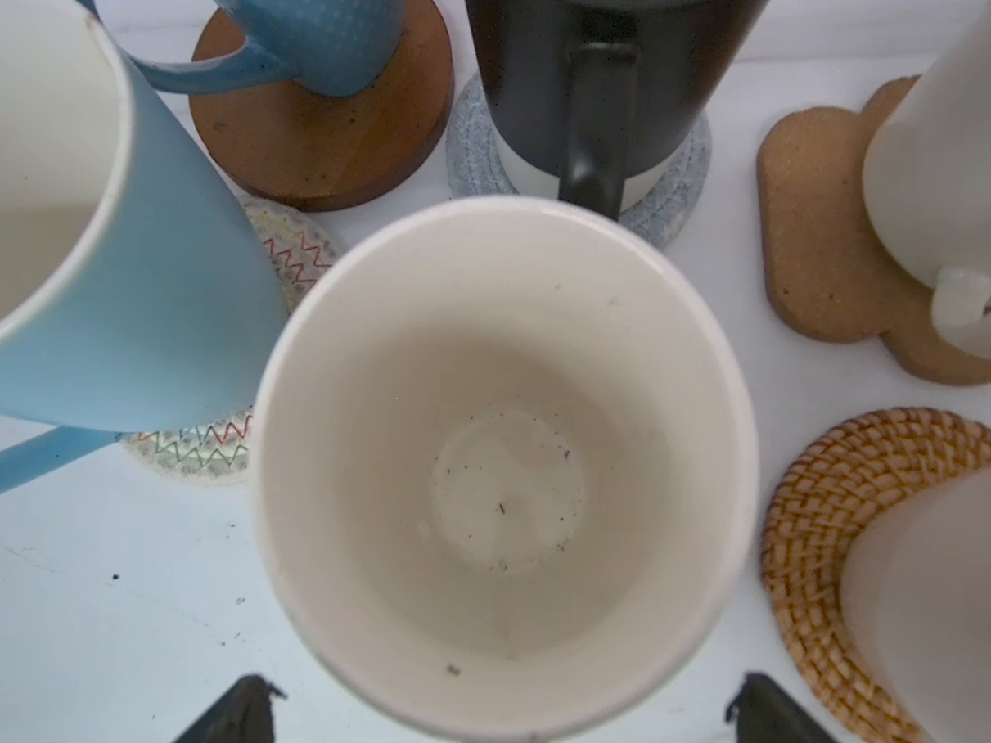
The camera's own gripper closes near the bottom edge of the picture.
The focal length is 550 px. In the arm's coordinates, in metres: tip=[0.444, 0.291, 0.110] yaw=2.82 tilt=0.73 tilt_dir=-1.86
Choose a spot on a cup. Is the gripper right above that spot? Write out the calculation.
Cup: at (90, 308)
Where the gripper would land: (504, 712)
Error right in the image ≈ -0.077 m
Error up in the image ≈ 0.065 m
Image right, in the arm's axes = (cos(yaw), sin(yaw)) = (cos(2.82), sin(2.82)) = (-0.949, 0.316)
Image up, in the arm's axes = (-sin(yaw), cos(yaw)) = (-0.316, -0.949)
Move = error right × image right + error up × image up = -0.077 × (-0.949, 0.316) + 0.065 × (-0.316, -0.949) = (0.053, -0.086) m
New position = tip + move = (0.444, 0.291) + (0.053, -0.086) = (0.497, 0.205) m
Distance to move = √(0.053² + (-0.086)²) = 0.101 m
Lined up (within 0.02 m)? 0.101 ≥ 0.02, so no
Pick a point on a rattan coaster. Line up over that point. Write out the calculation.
Rattan coaster: at (898, 451)
Where the gripper would land: (504, 712)
Error right in the image ≈ 0.133 m
Error up in the image ≈ 0.059 m
Image right, in the arm's axes = (cos(yaw), sin(yaw)) = (cos(2.82), sin(2.82)) = (-0.949, 0.316)
Image up, in the arm's axes = (-sin(yaw), cos(yaw)) = (-0.316, -0.949)
Move = error right × image right + error up × image up = 0.133 × (-0.949, 0.316) + 0.059 × (-0.316, -0.949) = (-0.145, -0.014) m
New position = tip + move = (0.444, 0.291) + (-0.145, -0.014) = (0.299, 0.277) m
Distance to move = √((-0.145)² + (-0.014)²) = 0.146 m
Lined up before the move (within 0.02 m)? 0.146 ≥ 0.02, so no
